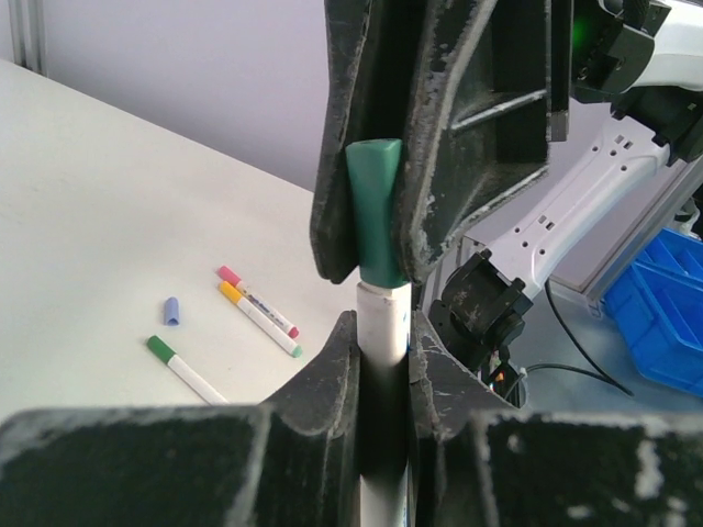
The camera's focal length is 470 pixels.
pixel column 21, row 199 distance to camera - 21.9 in
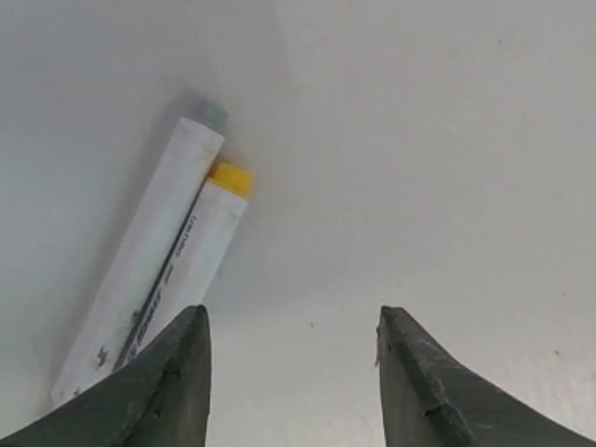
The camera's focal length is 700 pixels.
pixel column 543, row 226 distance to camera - 8.3 in
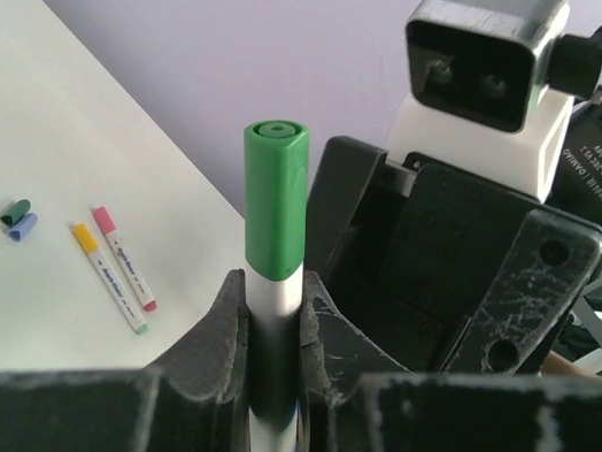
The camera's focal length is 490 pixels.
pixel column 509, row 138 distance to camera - 6.8 in
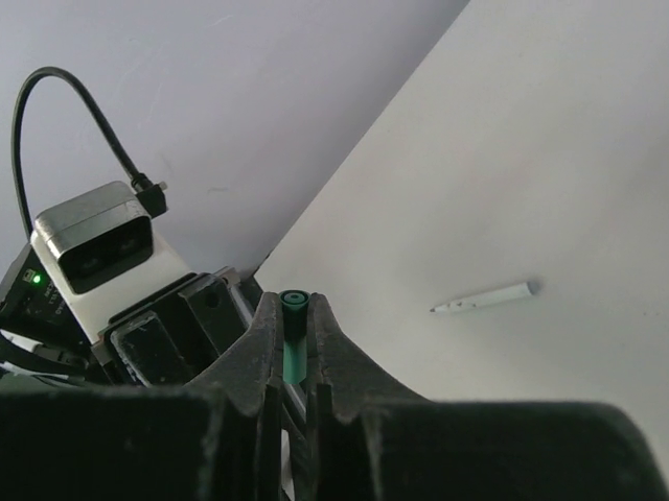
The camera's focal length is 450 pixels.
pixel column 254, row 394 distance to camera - 2.8 in
